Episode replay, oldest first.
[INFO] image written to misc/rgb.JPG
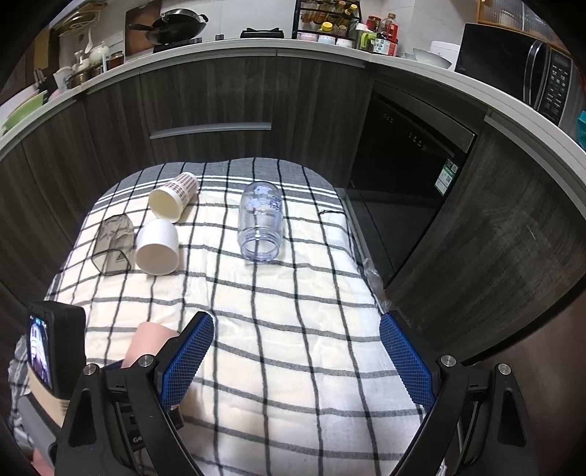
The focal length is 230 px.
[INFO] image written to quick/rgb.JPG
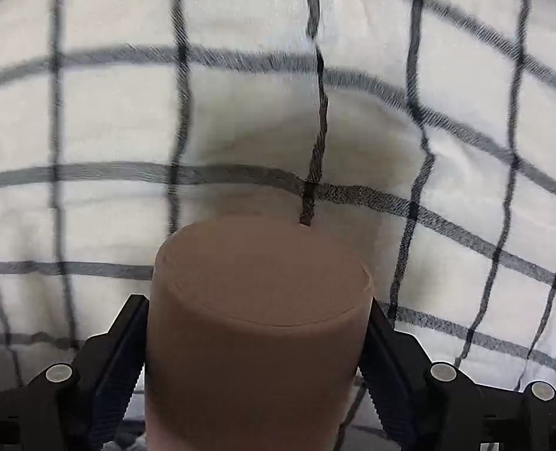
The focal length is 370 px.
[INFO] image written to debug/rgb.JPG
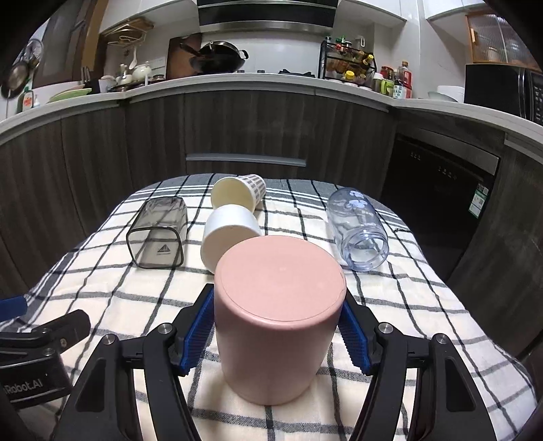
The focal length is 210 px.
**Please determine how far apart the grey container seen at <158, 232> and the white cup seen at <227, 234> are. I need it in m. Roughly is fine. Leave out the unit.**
0.08

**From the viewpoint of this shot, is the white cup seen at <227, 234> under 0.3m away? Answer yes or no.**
yes

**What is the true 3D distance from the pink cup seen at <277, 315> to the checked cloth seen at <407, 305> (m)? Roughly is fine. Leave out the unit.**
0.21

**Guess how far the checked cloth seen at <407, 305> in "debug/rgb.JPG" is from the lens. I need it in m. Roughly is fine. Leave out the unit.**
0.20

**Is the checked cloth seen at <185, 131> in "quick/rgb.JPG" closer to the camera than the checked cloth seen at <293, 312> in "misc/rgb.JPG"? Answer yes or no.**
yes

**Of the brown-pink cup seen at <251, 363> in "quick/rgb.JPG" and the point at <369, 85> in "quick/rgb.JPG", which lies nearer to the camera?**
brown-pink cup seen at <251, 363> in "quick/rgb.JPG"

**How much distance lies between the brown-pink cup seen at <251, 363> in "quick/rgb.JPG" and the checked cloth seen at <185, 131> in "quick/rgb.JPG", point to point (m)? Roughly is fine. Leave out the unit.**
0.11

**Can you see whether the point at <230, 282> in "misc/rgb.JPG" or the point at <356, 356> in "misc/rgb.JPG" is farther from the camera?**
point at <230, 282> in "misc/rgb.JPG"

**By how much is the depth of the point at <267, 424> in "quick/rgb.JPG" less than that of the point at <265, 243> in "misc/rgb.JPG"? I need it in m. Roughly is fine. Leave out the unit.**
0.23

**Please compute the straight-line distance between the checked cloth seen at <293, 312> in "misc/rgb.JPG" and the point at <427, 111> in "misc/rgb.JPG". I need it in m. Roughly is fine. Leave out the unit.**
0.59

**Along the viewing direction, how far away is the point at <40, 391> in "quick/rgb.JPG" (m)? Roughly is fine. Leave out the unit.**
0.06

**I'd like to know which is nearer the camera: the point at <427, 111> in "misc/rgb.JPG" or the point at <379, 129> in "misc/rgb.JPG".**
point at <427, 111> in "misc/rgb.JPG"

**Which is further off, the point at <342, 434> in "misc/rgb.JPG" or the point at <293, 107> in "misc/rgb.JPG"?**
point at <293, 107> in "misc/rgb.JPG"

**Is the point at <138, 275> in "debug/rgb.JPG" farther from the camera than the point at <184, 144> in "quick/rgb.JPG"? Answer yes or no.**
yes

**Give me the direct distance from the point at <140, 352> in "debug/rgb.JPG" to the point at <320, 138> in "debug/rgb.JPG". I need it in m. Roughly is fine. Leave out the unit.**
0.97

